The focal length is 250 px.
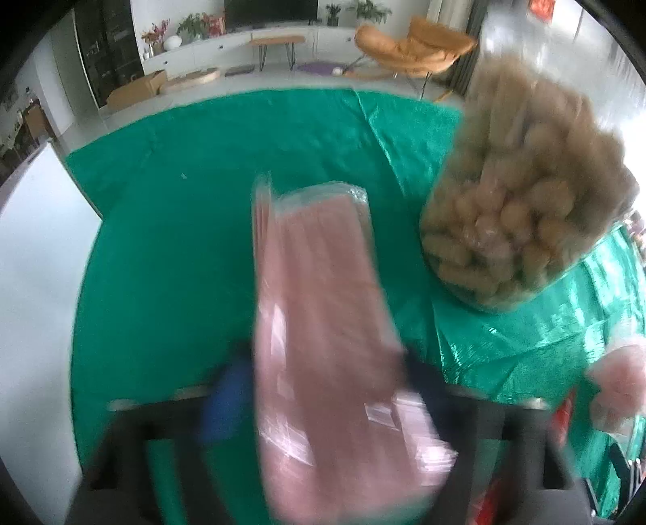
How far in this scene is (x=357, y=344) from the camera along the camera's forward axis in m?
0.100

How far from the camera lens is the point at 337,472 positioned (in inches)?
2.82

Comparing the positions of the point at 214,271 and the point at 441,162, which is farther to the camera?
the point at 441,162

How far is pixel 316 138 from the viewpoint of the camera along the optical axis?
0.647 feet

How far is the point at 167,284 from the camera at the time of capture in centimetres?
13.0

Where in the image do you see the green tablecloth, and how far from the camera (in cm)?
[169,226], 14.9 cm

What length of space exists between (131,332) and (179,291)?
43mm

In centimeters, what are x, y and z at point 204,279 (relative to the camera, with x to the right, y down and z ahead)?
(-7.2, 0.3, 13.3)

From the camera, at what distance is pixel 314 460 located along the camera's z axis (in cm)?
7.5

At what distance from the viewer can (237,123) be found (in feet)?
0.681

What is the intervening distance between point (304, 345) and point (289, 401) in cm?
2.4

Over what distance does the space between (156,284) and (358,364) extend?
0.128 m

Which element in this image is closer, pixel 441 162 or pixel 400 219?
pixel 400 219

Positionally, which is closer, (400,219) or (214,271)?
(214,271)

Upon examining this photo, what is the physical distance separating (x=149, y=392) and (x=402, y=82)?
260.6 centimetres

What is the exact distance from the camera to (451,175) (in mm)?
122

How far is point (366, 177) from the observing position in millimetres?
178

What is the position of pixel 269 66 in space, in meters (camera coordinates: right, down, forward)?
(-0.573, -2.086, 1.791)

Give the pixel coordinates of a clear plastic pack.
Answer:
(323, 307)
